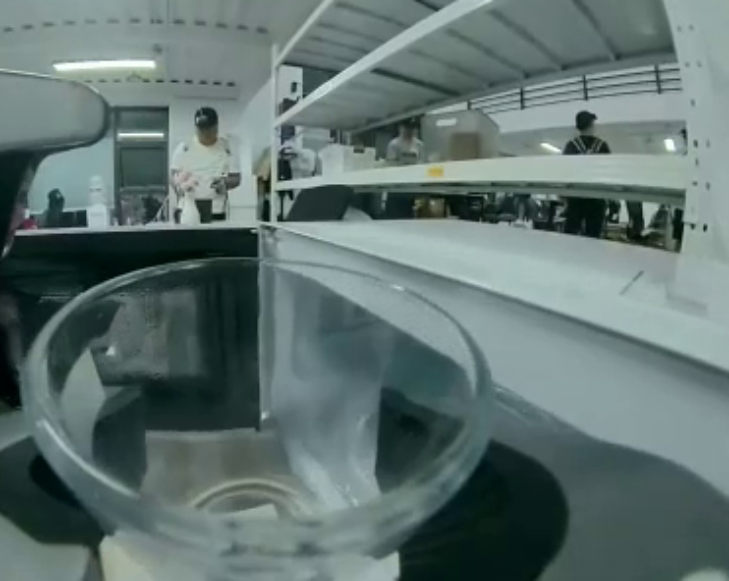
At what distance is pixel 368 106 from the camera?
1.398 meters

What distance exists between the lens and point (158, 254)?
0.691 ft

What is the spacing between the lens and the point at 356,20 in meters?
1.140

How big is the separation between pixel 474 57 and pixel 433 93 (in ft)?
1.184

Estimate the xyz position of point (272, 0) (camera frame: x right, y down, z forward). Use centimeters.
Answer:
(-64.6, -267.8, 192.4)

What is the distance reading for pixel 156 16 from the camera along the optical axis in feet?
5.486

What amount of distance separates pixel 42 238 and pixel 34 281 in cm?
4.9

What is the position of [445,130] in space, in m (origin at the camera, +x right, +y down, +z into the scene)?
(0.328, -0.578, 1.055)

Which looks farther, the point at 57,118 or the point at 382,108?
the point at 382,108

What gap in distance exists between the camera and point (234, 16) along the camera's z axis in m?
2.050

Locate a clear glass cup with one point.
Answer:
[256,399]

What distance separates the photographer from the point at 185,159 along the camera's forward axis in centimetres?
153.9

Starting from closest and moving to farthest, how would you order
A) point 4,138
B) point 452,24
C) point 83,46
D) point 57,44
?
1. point 4,138
2. point 452,24
3. point 57,44
4. point 83,46

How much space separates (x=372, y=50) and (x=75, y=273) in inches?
75.96

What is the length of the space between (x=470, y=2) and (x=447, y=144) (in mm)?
540

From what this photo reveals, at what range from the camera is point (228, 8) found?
189.4cm

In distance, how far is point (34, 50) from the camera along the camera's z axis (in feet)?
4.059

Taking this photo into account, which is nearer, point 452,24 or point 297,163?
point 452,24
